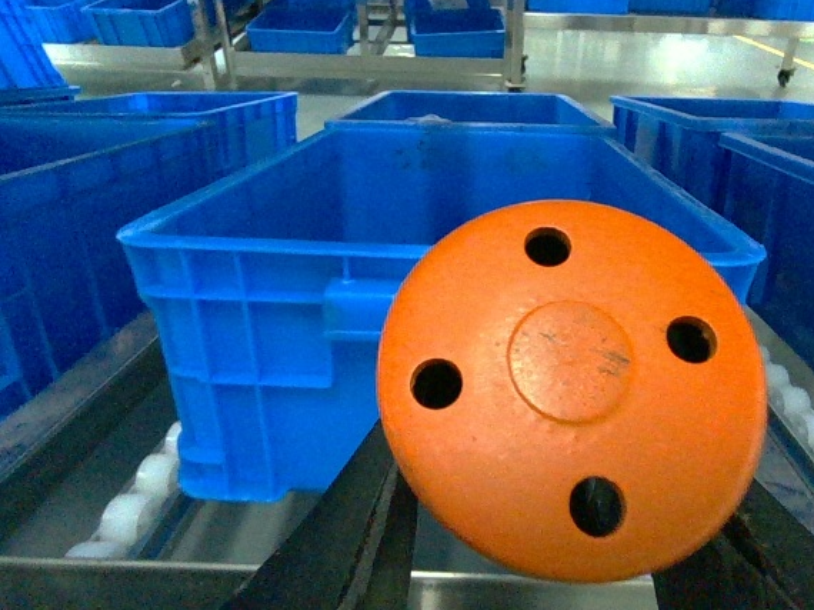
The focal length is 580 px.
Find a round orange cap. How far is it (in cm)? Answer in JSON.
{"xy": [571, 390], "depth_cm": 6.3}
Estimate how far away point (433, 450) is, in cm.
6.5
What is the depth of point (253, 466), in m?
0.321
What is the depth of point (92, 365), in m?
0.429
